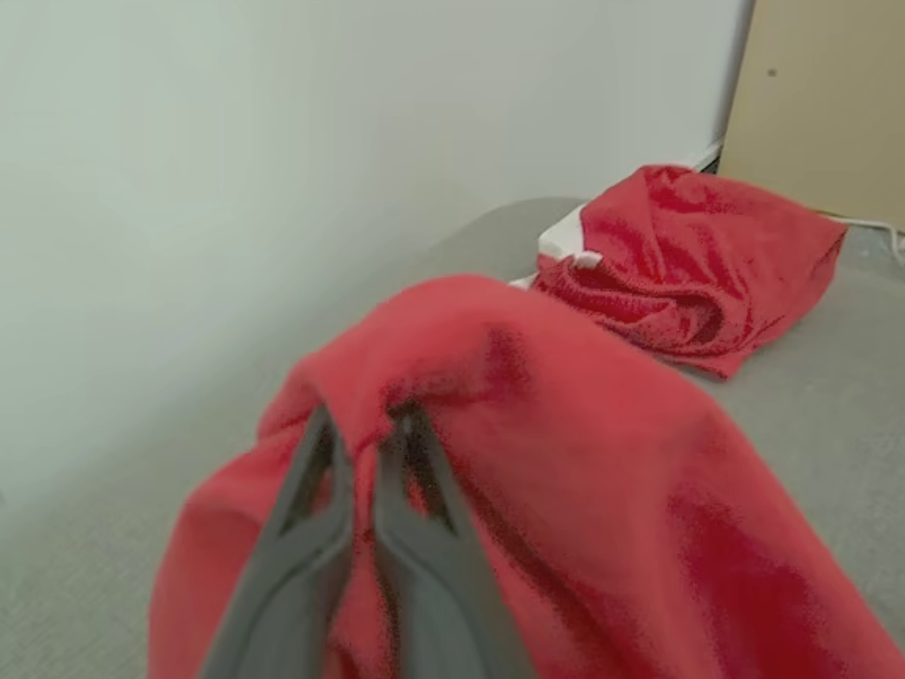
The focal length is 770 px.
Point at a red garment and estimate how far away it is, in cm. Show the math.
Position in the image: (717, 253)
Edges: (580, 211), (804, 314)
Apparent size = sqrt((804 - 580)^2 + (314 - 211)^2) = 247 px
True size ≈ 14.1 cm
Depth = focal length * true size / apparent size = 770 * 14.1 / 247 = 44.0 cm
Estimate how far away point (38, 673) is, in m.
0.290
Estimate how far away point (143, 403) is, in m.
0.561
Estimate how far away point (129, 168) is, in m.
0.491
